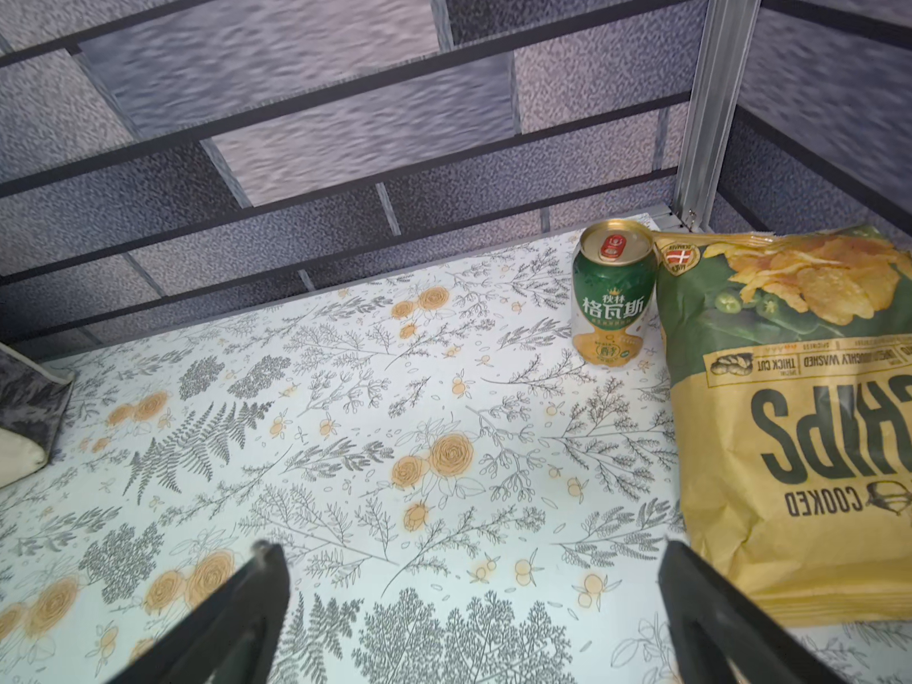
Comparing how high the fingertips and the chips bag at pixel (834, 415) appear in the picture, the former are lower.
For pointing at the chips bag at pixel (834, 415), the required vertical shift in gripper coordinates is down.
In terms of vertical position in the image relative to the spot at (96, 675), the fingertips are further up.
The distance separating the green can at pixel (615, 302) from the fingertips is 24.6 centimeters.
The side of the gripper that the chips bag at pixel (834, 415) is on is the right.
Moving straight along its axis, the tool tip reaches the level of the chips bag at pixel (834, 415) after 13.2 centimeters.
